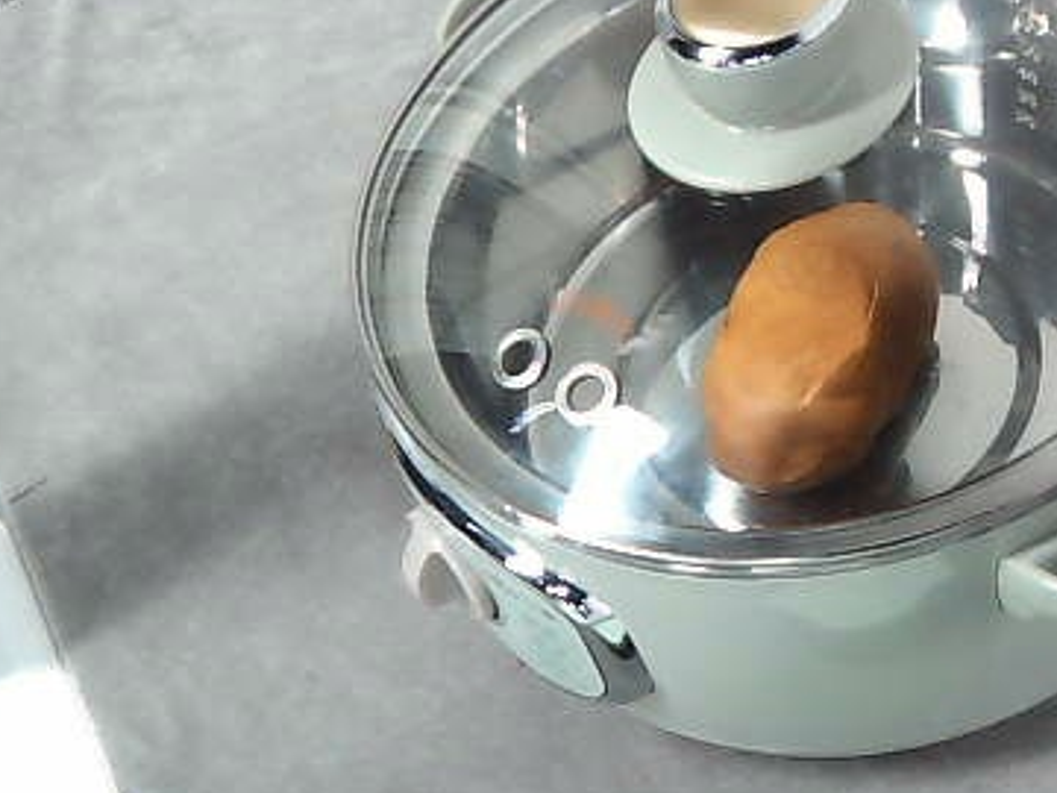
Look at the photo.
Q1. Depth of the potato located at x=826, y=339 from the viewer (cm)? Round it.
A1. 36 centimetres

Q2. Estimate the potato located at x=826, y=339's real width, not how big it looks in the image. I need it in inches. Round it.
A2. 2 inches

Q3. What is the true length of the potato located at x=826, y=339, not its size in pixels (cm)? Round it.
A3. 9 centimetres

